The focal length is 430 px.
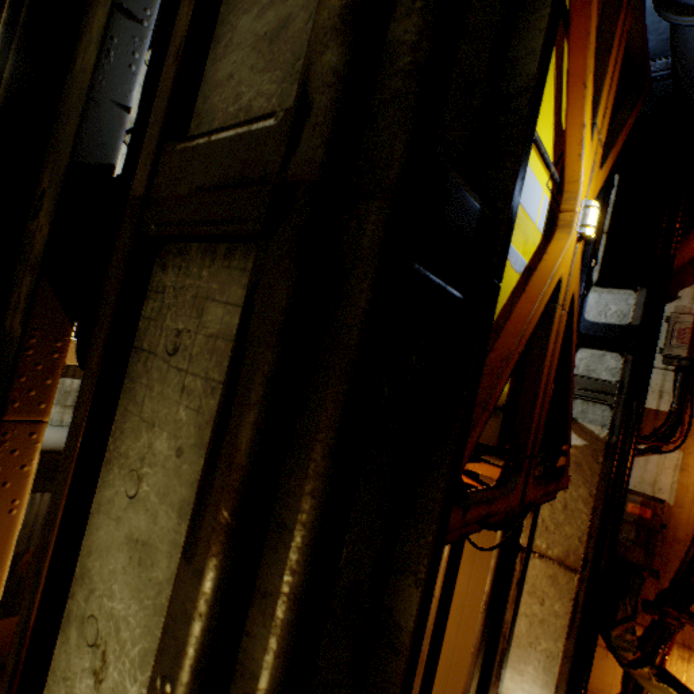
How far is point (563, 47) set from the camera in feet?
7.52

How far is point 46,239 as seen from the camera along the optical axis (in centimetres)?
238

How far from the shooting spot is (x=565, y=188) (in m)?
2.45

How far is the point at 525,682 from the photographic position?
3931mm

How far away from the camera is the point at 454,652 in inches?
167

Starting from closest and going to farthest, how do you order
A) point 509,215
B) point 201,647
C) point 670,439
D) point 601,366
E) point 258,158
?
point 201,647 → point 258,158 → point 509,215 → point 601,366 → point 670,439

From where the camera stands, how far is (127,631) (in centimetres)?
76

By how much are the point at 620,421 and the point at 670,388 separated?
2.72 m

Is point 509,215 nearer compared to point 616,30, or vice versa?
point 509,215

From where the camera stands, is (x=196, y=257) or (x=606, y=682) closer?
(x=196, y=257)

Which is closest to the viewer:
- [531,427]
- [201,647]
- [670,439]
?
[201,647]

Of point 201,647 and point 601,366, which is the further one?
point 601,366

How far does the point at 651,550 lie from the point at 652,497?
623 mm

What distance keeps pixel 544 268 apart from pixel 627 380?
214cm

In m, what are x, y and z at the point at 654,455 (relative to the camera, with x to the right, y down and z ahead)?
(3.89, 1.38, 5.77)

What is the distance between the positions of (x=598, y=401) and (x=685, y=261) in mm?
2940

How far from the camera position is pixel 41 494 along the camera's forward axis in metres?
8.87

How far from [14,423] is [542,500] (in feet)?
11.1

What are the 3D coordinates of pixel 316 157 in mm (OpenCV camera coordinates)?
(-45, -265, 593)

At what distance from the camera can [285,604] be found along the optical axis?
1.91 ft

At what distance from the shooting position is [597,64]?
8.08ft

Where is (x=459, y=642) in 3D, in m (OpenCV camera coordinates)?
(1.05, 2.79, 4.24)

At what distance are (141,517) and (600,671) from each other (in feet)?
23.5
